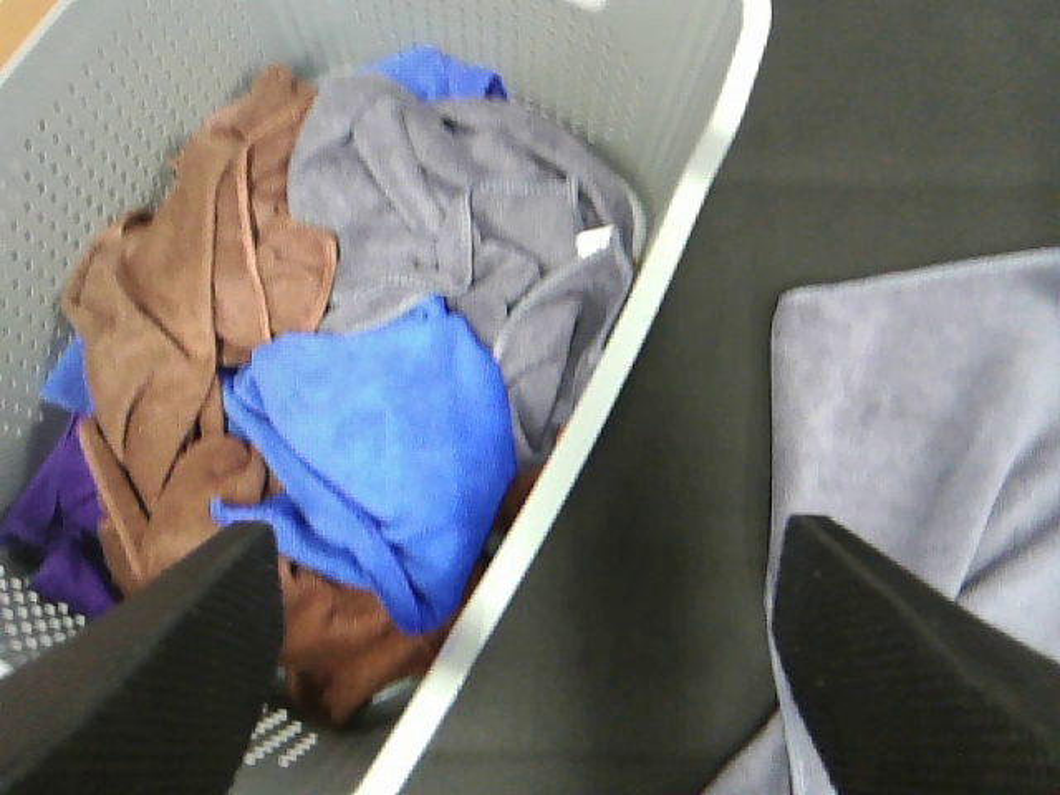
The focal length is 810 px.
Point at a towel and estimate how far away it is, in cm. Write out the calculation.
Position in the image: (381, 426)
Edge pixels: (300, 562), (447, 312)
Size in the image = sqrt((447 - 300)^2 + (562 - 312)^2) = 290 px
Actual size ≈ 13.4 cm
Depth = focal length * actual size / size in the image = 810 * 13.4 / 290 = 37.4 cm
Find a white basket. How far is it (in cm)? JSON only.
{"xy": [111, 83], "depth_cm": 37.0}
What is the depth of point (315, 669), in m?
0.377
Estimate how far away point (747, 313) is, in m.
0.476
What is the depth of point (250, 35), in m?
0.442
